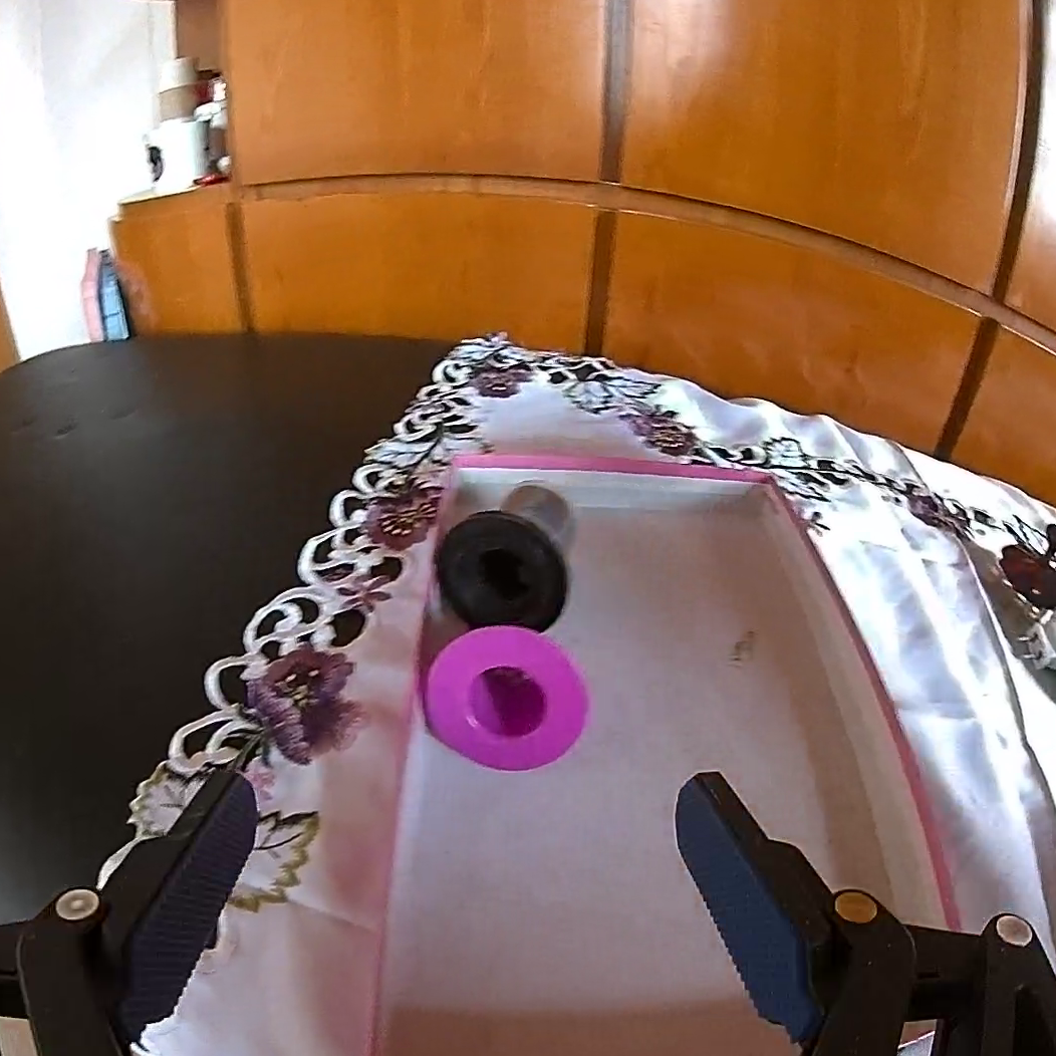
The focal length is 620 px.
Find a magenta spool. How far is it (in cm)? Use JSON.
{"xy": [505, 696], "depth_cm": 22.3}
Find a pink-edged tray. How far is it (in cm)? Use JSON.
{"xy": [555, 959], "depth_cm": 17.3}
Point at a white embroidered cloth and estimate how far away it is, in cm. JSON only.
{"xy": [304, 728], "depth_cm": 24.1}
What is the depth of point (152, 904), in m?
0.069
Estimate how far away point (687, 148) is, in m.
0.388
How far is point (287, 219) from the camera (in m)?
0.527
